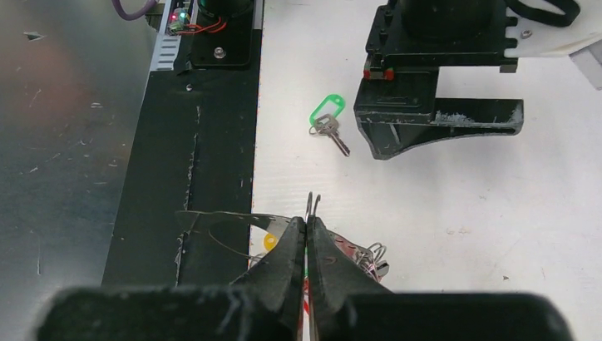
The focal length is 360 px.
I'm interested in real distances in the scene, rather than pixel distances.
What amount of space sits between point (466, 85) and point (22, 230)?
48.2 cm

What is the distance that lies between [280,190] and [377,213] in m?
0.097

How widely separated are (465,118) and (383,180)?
0.148 m

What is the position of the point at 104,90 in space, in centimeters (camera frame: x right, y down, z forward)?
(-22.0, -8.9, 40.8)

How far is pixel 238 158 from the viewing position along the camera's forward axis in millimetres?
369

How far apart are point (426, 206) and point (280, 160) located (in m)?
0.151

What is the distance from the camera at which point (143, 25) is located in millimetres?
453

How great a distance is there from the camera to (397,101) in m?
0.230

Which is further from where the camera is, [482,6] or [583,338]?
[583,338]

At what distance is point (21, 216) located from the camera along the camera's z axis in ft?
1.121

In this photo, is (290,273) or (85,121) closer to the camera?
(290,273)

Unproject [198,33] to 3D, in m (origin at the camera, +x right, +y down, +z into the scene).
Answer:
(-0.122, -0.163, 0.436)

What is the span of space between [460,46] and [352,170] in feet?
0.563

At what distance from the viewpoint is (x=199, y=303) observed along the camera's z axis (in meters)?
0.032

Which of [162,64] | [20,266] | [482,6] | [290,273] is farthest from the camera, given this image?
[162,64]

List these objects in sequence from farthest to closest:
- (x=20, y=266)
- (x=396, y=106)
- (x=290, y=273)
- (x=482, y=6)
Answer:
(x=20, y=266)
(x=396, y=106)
(x=482, y=6)
(x=290, y=273)

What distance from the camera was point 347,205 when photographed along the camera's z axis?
345 mm

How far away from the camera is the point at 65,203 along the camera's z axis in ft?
1.140

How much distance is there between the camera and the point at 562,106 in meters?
0.398

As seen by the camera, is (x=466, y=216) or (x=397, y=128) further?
(x=466, y=216)

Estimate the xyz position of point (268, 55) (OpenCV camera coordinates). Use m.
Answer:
(-0.038, -0.136, 0.430)

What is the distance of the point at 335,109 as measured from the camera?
1.294 ft

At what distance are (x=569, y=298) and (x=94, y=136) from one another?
0.483m
